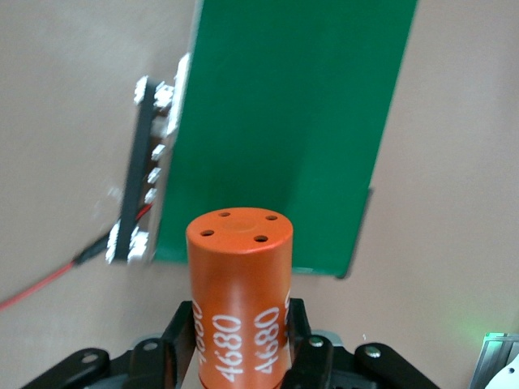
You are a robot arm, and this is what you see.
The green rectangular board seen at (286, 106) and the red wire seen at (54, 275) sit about 226 millimetres from each other.
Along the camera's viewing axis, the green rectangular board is 212 millimetres out.
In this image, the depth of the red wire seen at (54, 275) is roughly 252 millimetres.
